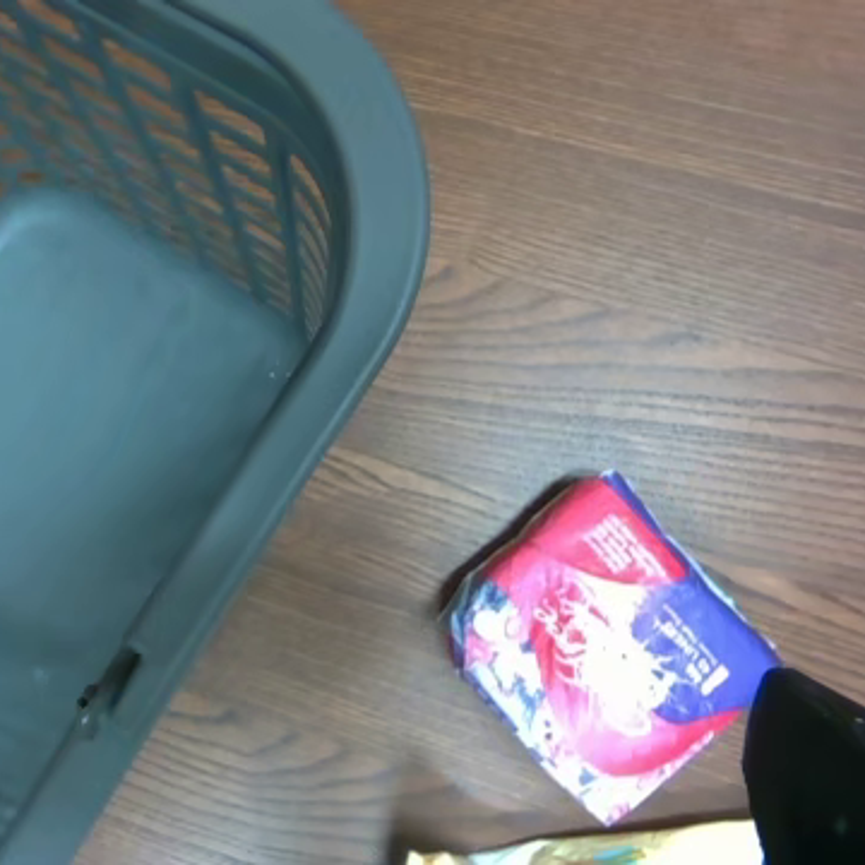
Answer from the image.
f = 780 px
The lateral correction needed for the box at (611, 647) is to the right.
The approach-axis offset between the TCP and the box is 0.223m.
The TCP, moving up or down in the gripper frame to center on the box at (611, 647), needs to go 0.186m down.
